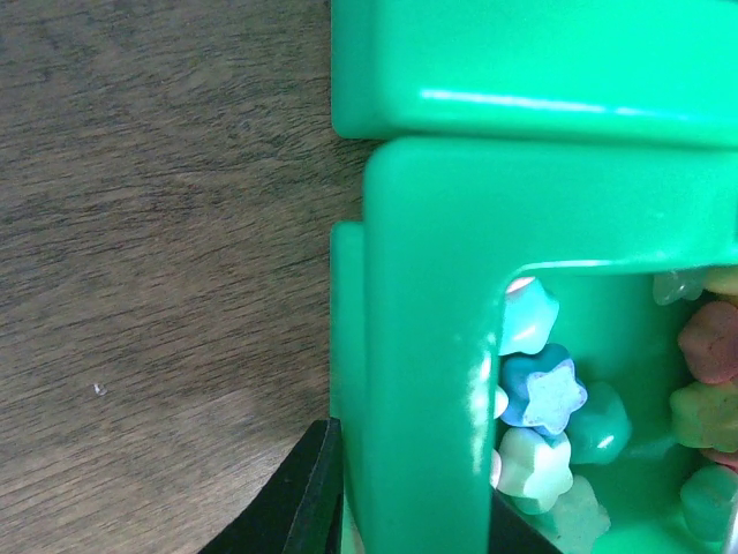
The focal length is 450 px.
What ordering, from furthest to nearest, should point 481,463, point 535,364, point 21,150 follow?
1. point 535,364
2. point 21,150
3. point 481,463

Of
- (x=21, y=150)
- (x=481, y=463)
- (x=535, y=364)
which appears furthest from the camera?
(x=535, y=364)

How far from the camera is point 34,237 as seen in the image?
92 millimetres

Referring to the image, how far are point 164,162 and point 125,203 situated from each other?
0.012m

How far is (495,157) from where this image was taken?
5.7 centimetres

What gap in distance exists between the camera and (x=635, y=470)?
13.7 centimetres

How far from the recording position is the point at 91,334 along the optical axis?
98mm

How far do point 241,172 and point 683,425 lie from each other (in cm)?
14.0

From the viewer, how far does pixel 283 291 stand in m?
0.108

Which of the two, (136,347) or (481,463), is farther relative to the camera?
(136,347)

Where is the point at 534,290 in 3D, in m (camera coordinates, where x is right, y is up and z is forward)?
(0.039, -0.002, 0.108)

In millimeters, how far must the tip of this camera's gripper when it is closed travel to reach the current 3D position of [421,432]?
39

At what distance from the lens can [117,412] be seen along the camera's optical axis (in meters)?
0.102

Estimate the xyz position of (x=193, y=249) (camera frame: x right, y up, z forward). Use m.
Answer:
(-0.041, 0.007, 0.101)

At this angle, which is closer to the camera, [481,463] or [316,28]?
[481,463]

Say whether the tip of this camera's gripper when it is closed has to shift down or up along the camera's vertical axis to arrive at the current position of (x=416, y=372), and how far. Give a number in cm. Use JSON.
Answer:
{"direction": "up", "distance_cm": 2.3}

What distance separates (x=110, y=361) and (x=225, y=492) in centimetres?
4.3

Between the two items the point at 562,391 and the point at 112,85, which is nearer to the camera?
the point at 112,85

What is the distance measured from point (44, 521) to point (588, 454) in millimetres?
134

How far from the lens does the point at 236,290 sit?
0.345ft

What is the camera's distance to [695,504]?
0.132m

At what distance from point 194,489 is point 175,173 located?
76 millimetres

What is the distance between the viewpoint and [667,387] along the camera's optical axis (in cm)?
13.6

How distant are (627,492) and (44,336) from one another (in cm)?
16.3

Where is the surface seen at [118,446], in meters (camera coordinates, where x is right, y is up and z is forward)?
(-0.059, -0.038, 0.104)

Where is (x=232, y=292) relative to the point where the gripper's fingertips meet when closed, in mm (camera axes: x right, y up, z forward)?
(-34, 32, 10)

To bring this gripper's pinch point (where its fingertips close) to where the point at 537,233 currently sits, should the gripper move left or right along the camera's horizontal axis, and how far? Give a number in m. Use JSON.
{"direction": "right", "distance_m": 0.021}
